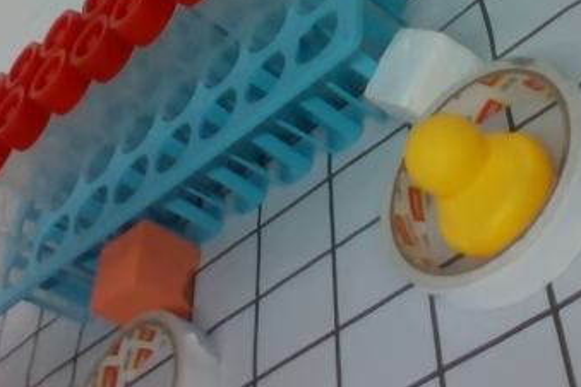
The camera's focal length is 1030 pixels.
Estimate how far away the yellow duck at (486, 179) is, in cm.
32.6
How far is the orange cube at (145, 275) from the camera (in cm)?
44.0
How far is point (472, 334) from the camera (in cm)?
32.5
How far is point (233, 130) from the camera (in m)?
0.410
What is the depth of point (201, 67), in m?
0.437
